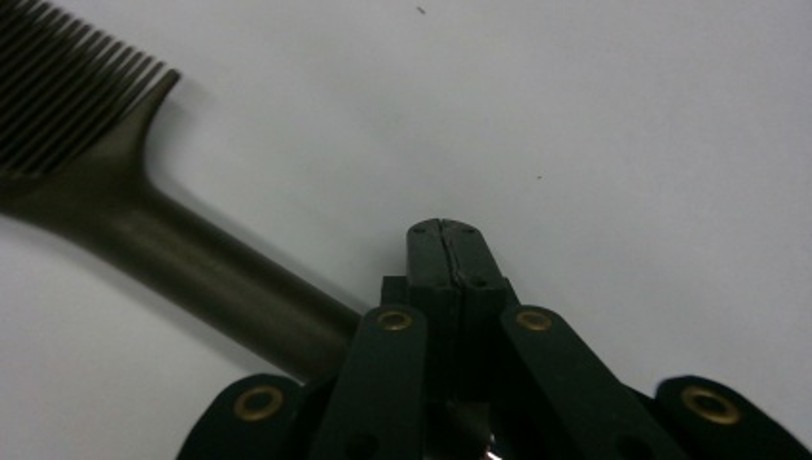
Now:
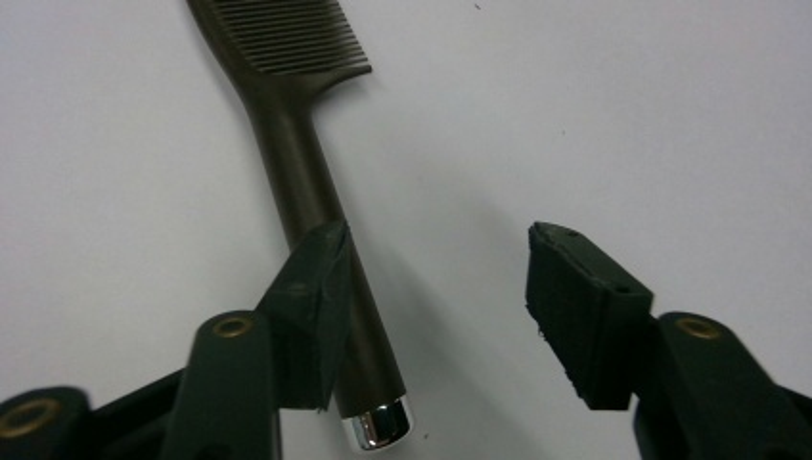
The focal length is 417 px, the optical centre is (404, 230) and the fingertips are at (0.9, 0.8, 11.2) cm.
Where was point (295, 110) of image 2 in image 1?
[131, 192]
